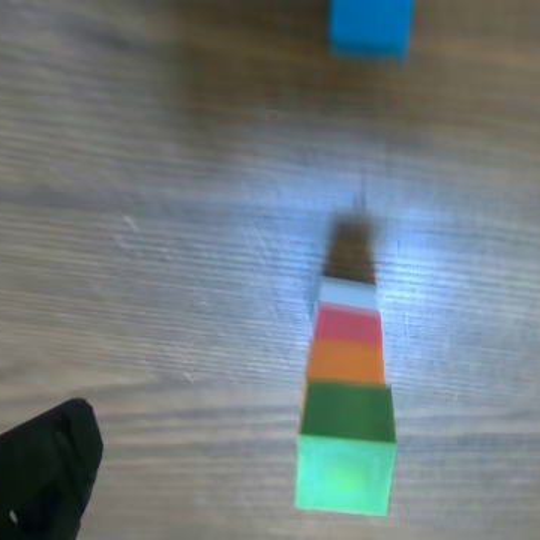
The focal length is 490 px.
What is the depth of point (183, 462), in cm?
26.2
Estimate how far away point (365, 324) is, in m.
0.184
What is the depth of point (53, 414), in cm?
9.0
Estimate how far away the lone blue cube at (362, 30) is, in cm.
15.7
